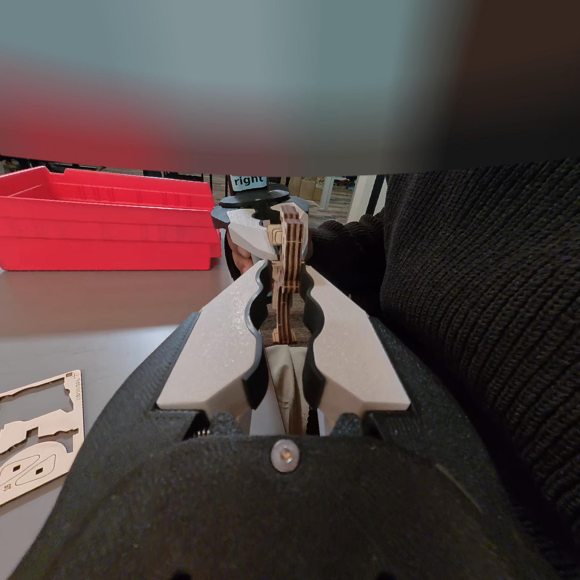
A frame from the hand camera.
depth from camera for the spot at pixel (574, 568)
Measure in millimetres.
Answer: Around 103 mm.
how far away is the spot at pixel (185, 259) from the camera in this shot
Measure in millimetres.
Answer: Around 385 mm.
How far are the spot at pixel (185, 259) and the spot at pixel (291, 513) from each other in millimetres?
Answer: Around 390 mm.
